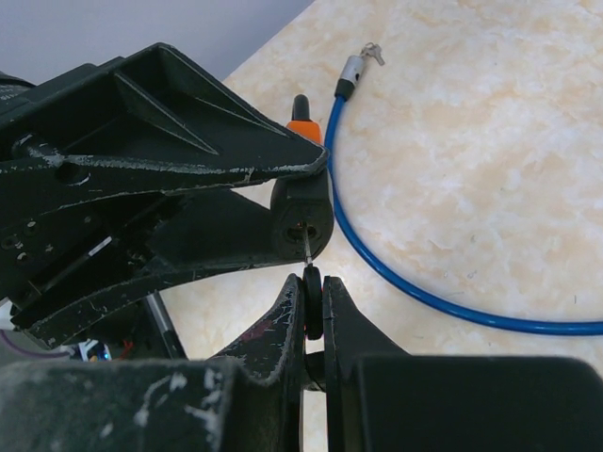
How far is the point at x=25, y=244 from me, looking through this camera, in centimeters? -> 15.4
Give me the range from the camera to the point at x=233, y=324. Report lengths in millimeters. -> 487
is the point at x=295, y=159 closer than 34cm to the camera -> Yes
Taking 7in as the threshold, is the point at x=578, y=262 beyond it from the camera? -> Yes
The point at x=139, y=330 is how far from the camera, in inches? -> 21.0
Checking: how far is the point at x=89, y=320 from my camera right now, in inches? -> 7.0
